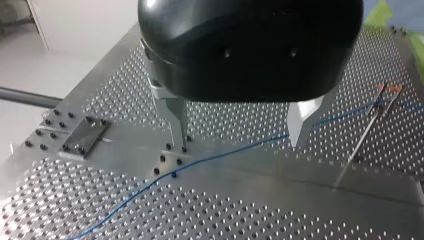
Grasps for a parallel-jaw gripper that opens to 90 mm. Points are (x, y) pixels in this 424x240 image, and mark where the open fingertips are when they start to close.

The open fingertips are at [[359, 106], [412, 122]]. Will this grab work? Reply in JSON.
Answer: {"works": false, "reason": "misses"}

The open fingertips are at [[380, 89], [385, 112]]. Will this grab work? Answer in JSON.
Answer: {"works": true}

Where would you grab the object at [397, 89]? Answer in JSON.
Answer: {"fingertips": [[368, 93], [400, 109]]}

